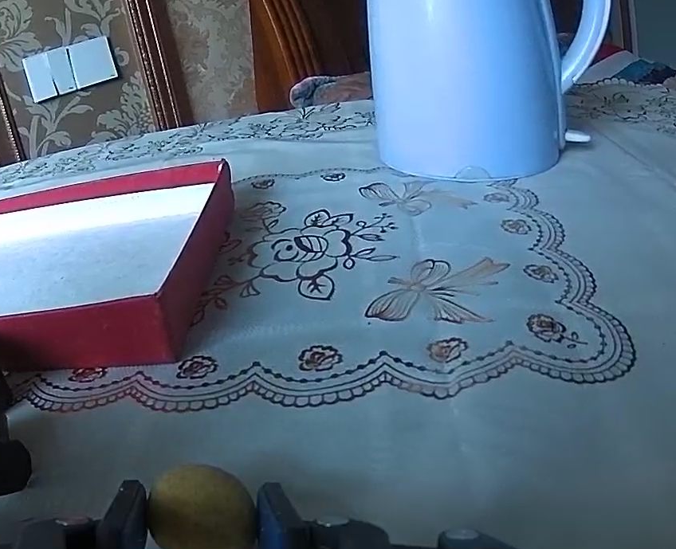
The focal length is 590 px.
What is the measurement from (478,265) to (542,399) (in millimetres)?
106

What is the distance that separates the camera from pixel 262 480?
183 mm

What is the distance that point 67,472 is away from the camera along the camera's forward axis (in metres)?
0.191

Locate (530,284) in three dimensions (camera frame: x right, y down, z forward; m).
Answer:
(0.094, 0.003, 0.277)

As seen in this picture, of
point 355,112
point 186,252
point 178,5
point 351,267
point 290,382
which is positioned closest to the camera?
point 290,382

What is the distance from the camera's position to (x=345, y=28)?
1.335 metres

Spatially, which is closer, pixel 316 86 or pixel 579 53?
pixel 579 53

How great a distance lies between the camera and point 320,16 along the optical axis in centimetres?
128.3

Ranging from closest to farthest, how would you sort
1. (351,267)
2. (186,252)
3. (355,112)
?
(186,252) < (351,267) < (355,112)

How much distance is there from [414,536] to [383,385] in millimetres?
73

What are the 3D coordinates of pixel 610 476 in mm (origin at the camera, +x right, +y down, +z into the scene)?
(90, 59, 167)

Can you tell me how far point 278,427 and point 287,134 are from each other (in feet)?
1.435

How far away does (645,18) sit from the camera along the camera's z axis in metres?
2.900

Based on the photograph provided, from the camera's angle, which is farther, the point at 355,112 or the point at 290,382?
the point at 355,112

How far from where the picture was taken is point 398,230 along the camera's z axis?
34.5 centimetres

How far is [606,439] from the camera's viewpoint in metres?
0.183

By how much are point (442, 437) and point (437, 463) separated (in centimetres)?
1.2

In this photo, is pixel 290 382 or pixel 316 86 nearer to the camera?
pixel 290 382

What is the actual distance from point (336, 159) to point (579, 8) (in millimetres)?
2249

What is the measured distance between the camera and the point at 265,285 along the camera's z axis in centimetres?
30.4

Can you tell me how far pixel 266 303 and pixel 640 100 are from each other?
586 mm

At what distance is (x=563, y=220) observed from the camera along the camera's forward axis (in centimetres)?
34.0

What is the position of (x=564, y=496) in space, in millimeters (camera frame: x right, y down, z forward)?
(72, 63, 163)
